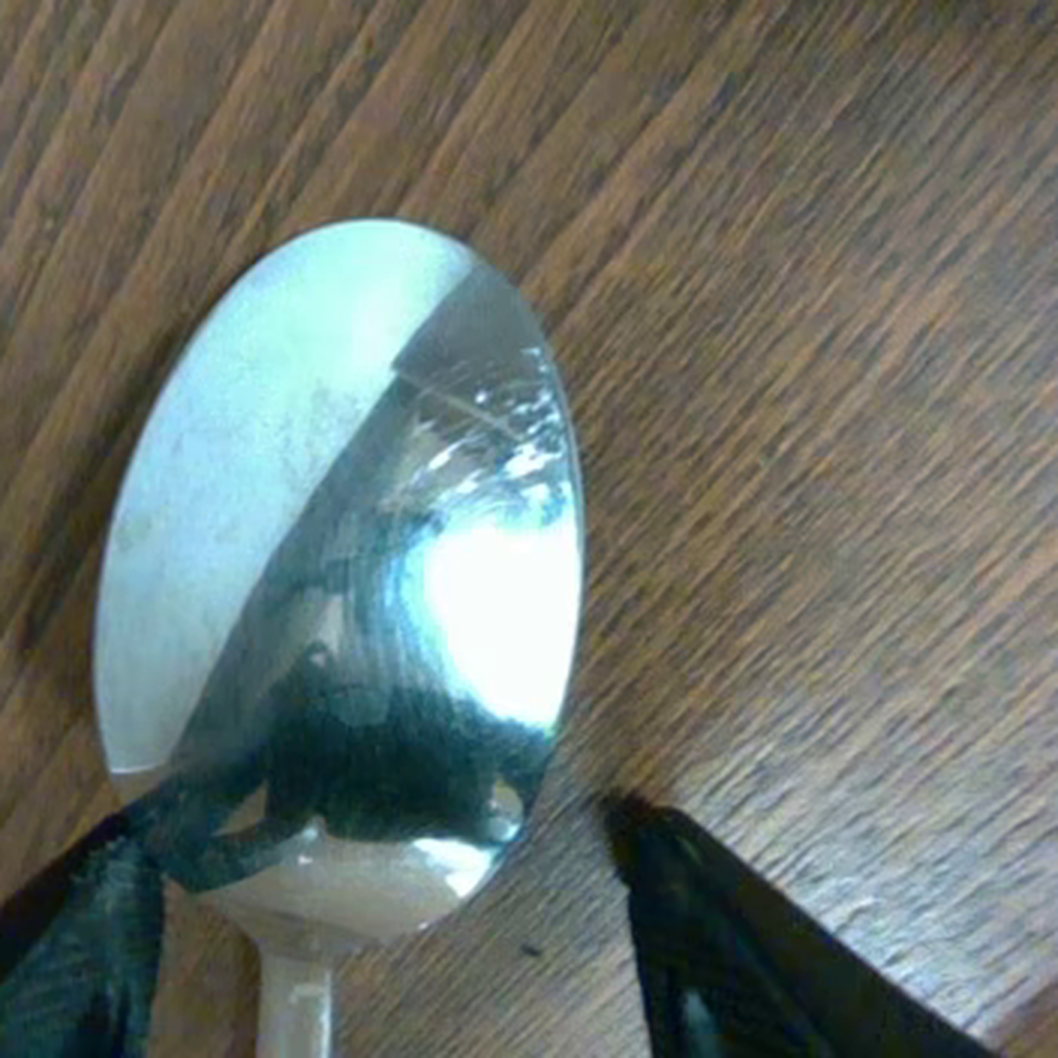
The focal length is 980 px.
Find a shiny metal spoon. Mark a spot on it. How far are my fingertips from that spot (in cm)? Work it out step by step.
Where the fingertips would meet: at (391, 865), depth ~ 9.5 cm
Shiny metal spoon: at (344, 572), depth ~ 8.5 cm
Forward = object depth - fingertip depth = 8.5 - 9.5 = -1.0 cm
Right of the fingertips ~ -0.4 cm
Down from the fingertips ~ -2.9 cm
Total distance = sqrt(forward**2 + right**2 + down**2) = sqrt((-1.0)**2 + (-0.4)**2 + (-2.9)**2) = 3.1 cm
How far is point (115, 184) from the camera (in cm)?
8.8
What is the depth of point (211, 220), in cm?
8.7
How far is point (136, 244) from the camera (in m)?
0.09
